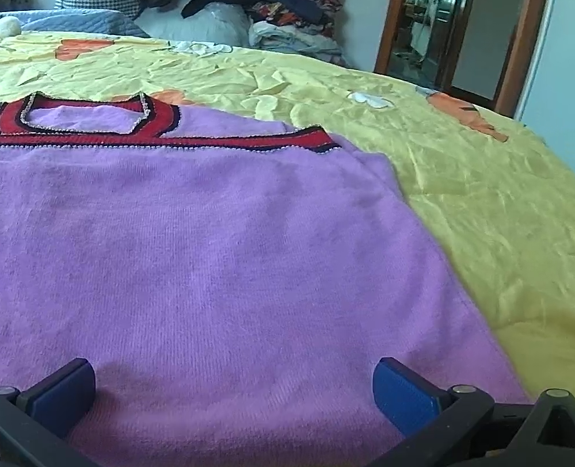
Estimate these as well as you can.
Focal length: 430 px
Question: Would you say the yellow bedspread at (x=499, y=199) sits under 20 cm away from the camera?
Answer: No

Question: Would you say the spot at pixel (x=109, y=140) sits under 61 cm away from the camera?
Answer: Yes

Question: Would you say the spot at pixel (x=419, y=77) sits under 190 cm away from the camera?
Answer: No

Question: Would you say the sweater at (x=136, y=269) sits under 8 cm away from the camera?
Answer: No

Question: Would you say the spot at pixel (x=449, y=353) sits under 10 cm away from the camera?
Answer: No

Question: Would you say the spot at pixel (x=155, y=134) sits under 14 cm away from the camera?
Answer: No

